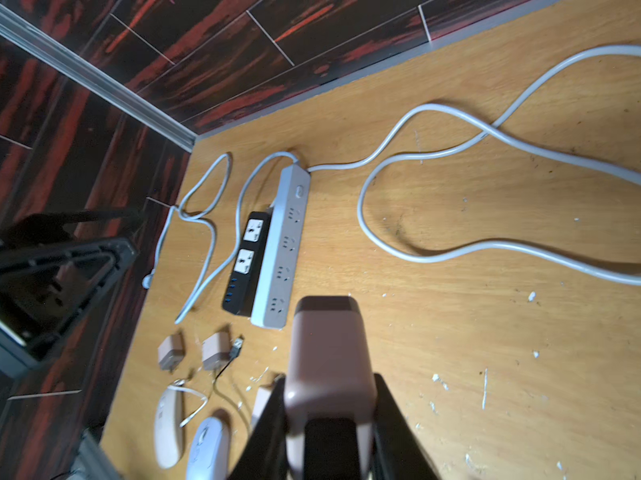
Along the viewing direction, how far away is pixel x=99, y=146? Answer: Depth: 649 millimetres.
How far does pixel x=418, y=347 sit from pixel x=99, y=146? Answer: They're about 801 millimetres apart.
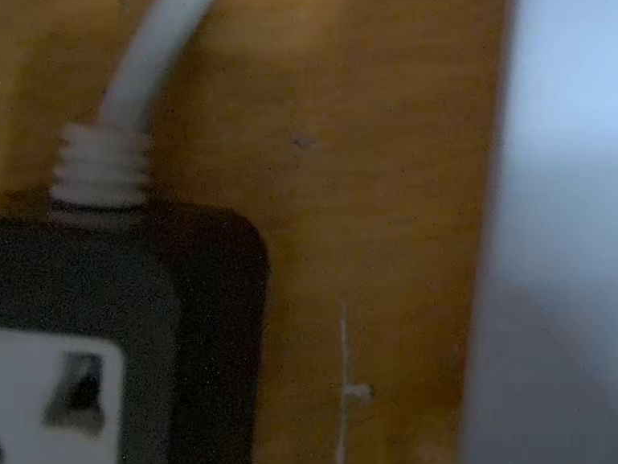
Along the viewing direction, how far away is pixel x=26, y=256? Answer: Depth: 88 millimetres.
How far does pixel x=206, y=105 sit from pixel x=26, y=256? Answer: They're about 37 millimetres apart.
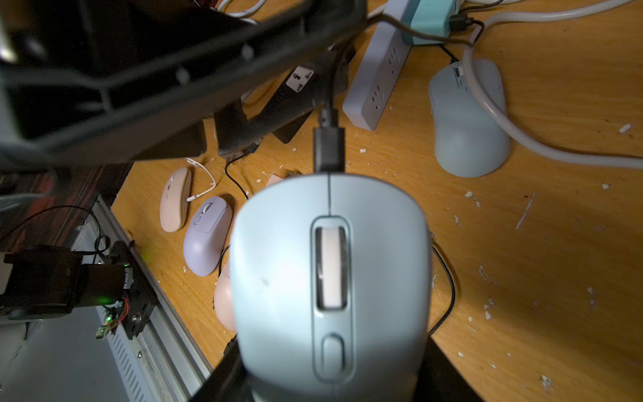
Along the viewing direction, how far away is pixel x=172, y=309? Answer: Depth: 351 millimetres.
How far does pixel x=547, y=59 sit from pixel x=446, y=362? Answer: They're about 272 millimetres apart.
